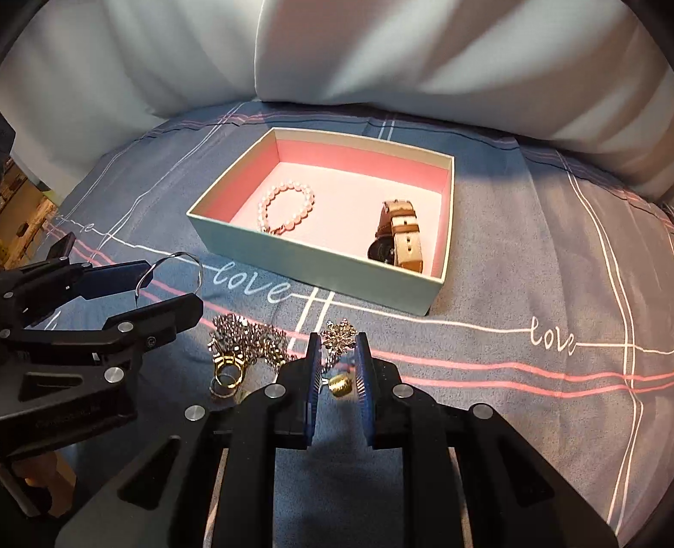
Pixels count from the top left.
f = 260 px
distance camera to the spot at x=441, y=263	0.162 m
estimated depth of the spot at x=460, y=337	0.167 m
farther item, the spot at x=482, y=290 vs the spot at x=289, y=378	the spot at x=482, y=290
